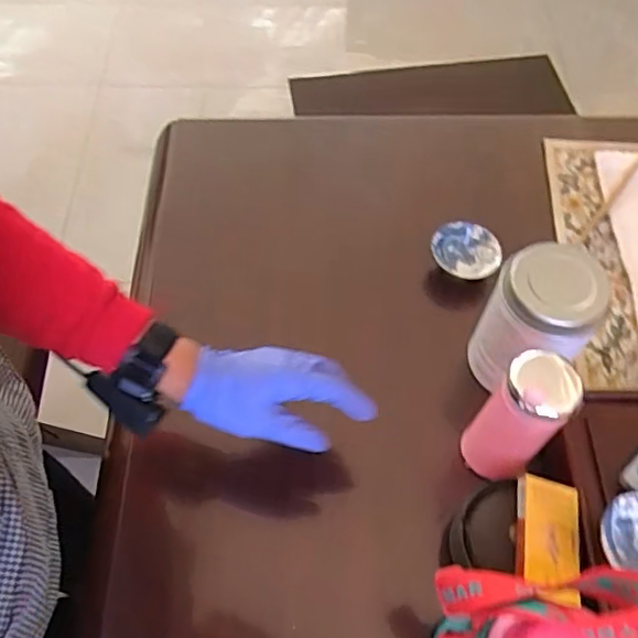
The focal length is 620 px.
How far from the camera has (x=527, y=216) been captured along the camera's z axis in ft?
2.936

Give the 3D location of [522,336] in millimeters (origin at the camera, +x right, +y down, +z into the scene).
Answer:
(189, 16, 581)

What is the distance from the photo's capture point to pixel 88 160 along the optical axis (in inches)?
84.10

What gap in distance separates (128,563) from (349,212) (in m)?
0.570

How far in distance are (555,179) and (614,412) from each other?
36.3cm

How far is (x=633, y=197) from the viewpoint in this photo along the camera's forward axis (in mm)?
811

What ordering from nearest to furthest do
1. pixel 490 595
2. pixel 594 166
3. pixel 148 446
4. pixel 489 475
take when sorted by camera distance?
pixel 490 595
pixel 489 475
pixel 148 446
pixel 594 166

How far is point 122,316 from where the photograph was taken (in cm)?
48.8

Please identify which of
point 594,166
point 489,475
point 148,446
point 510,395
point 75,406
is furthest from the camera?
point 75,406

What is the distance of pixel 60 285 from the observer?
0.472 metres

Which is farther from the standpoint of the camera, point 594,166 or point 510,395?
point 594,166

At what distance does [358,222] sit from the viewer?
3.029 feet

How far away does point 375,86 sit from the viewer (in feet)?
4.663

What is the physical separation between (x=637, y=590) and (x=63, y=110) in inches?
87.32

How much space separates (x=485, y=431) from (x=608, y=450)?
118 mm

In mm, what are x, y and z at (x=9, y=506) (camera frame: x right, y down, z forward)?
(-229, 138, 449)

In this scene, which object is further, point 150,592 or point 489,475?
point 150,592

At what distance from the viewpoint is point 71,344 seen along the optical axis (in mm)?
484

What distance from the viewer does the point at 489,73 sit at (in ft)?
4.664

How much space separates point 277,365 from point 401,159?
0.493 metres

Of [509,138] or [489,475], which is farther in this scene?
[509,138]

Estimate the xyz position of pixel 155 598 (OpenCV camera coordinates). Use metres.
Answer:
(-0.226, 0.387, 0.843)

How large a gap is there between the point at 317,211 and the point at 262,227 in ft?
0.282
